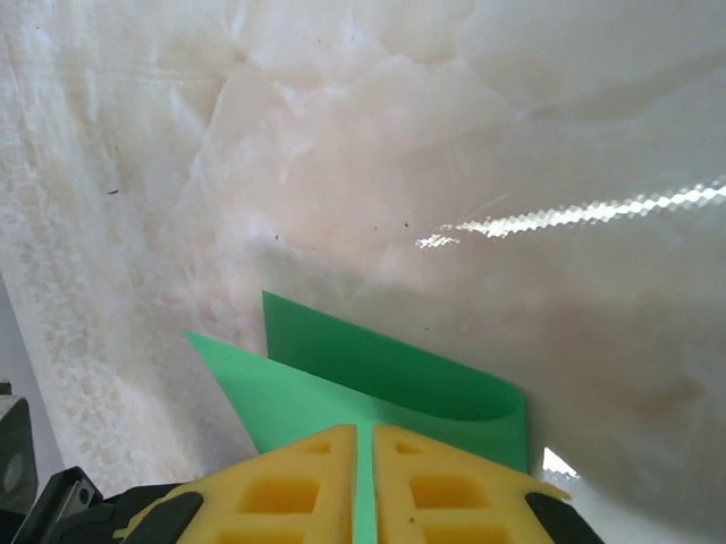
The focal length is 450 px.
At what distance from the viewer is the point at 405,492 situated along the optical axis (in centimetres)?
6.4

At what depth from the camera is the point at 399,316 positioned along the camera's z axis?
0.355 feet

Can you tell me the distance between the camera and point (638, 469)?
3.07 inches

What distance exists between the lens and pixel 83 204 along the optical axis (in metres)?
0.253

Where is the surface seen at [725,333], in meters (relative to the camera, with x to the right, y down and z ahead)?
(0.053, 0.008, 0.065)

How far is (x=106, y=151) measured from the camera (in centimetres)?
21.1

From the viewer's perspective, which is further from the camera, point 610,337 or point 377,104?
point 377,104

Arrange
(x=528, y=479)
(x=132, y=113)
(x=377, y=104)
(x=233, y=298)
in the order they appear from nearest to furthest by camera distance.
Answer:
(x=528, y=479) → (x=377, y=104) → (x=233, y=298) → (x=132, y=113)

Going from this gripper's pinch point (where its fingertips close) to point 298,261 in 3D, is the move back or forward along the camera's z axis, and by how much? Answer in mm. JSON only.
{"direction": "forward", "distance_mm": 37}

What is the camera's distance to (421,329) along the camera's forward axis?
104 millimetres

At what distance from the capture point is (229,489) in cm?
6.5

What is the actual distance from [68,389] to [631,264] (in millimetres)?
491

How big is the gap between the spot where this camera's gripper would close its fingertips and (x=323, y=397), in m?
0.045

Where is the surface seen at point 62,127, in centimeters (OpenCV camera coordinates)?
(-16.8, -8.4, 24.7)

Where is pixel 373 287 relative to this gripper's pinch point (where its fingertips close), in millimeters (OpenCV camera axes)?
(2, -33, 19)

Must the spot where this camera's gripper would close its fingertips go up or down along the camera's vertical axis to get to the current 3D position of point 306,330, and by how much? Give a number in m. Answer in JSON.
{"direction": "up", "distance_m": 0.019}

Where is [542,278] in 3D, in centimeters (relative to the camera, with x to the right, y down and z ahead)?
(3.3, 0.0, 8.2)

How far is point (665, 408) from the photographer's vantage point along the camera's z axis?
0.073 m

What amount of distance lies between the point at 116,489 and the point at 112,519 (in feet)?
0.935

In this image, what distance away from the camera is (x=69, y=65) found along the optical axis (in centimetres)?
21.7

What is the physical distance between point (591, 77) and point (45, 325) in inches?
19.58

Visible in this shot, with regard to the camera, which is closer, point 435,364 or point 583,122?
point 583,122

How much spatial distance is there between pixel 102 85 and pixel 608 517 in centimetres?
23.7

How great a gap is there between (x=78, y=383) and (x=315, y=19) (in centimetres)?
39.7

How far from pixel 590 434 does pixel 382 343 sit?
0.050 meters

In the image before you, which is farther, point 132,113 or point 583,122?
point 132,113

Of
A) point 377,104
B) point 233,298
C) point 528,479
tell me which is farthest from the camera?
point 233,298
